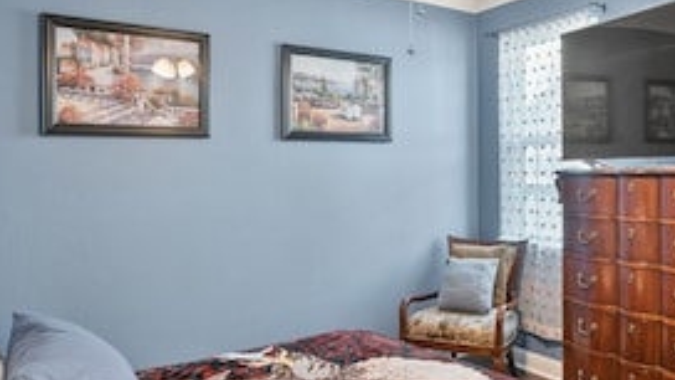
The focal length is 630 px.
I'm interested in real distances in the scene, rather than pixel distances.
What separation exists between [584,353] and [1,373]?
252cm

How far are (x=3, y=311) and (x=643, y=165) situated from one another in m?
3.35

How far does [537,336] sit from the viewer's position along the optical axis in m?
4.09

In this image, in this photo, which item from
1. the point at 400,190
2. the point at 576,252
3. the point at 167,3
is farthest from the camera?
the point at 400,190

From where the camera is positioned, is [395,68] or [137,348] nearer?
[137,348]

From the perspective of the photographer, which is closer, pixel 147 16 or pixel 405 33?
pixel 147 16

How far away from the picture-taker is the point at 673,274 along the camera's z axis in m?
2.58

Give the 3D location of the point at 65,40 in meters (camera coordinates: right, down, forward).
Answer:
(-1.30, -0.75, 3.52)

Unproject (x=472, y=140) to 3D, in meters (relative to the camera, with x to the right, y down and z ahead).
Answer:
(1.07, -0.38, 4.73)

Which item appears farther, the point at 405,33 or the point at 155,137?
the point at 405,33

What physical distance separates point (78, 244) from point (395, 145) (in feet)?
6.54

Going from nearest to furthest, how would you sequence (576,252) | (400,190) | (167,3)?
(576,252)
(167,3)
(400,190)

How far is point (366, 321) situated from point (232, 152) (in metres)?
1.41

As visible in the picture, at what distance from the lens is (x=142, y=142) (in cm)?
369

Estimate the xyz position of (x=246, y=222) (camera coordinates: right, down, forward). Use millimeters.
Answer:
(-493, 194, 3947)

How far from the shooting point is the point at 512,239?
4.36m

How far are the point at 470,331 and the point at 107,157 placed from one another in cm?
220

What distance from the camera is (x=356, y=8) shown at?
14.0 ft

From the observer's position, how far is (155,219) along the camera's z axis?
12.2 feet

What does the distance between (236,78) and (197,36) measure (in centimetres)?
31

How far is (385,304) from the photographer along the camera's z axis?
14.2ft

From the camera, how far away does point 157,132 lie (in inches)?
146

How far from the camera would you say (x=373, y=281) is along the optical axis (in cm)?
430
